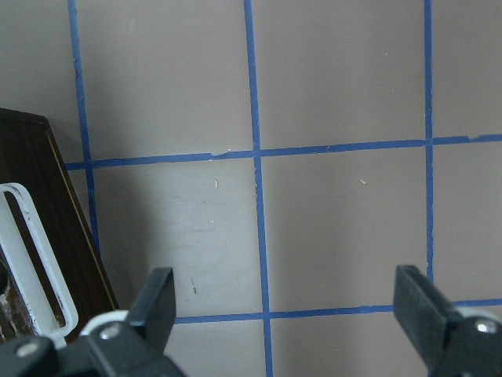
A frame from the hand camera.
### What forward advance puts the fingertips level with the white handle located at [67, 306]? In millimeters, please. Tell me briefly.
Around 178 millimeters to go.

### Which direction, up or down in its own view, must the hand go to point right at the white handle located at [67, 306]? Answer in a sentence.
Camera frame says down.

### Sideways distance, fingertips to the white handle located at [67, 306]? In millimeters, please. Tell me briefly.
204 millimeters left, more or less.

